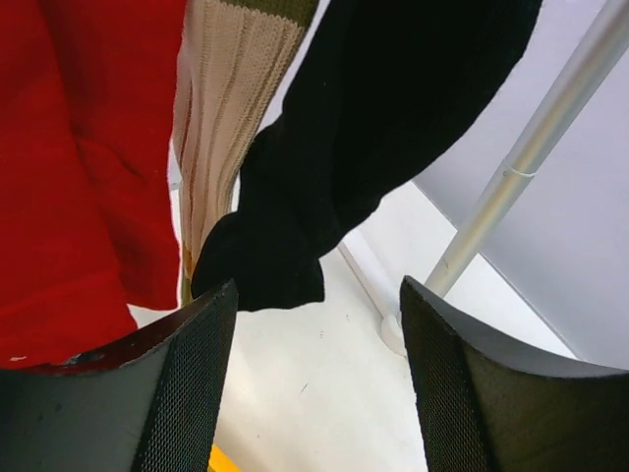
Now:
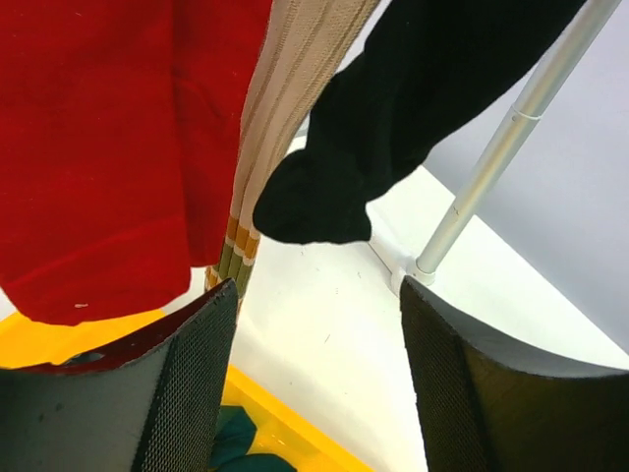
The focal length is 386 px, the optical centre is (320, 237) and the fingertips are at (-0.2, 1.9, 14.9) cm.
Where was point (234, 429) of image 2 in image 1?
out of view
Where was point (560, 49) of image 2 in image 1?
[554, 105]
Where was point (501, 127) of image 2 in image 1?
[495, 177]
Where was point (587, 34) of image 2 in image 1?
[582, 91]
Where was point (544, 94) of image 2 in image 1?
[538, 152]
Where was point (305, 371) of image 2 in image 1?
[276, 422]
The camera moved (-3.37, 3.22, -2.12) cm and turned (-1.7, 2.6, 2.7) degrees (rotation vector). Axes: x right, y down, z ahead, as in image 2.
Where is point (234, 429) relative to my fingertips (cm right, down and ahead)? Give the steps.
Match in image 1: out of view, so can't triangulate
Estimated depth ≈ 32.3 cm
Right of the camera = (x − centre x) × depth ÷ focal length = (234 − 320) × 32.3 ÷ 386 = -7.2 cm
Down from the camera = (y − centre y) × depth ÷ focal length = (429 − 237) × 32.3 ÷ 386 = 16.1 cm
From the fingertips = (right, down, depth) − fingertips = (-7.2, 16.1, 32.3) − (-0.2, 1.9, 14.9) = (-7.0, 14.2, 17.4) cm
Is that point where the fingertips would close? no
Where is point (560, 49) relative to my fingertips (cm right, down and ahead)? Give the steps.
Match in image 1: (554, 105)
Lens distortion: small
Corrected for the turn = (554, 105) rotated by (1.7, -2.6, -2.7) degrees = (526, 85)
Parallax in y = 85 − 49 = 36 px
Pixels from centre = 85 − 237 = -152 px
Depth = (focal length × move down − pixels from centre × move ahead) ÷ parallax = (386 × 3.22 − (-152) × (-2.12)) ÷ 36 = (1242.92 − 322.24) ÷ 36 = 920.68 ÷ 36 = 25.6 cm
Right of the camera ≈ 16.2 cm
Down from the camera ≈ -12.6 cm
From the fingertips = (right, down, depth) − fingertips = (16.2, -12.6, 25.6) − (-0.2, 1.9, 14.9) = (16.4, -14.5, 10.7) cm
Is that point where the fingertips would close? no
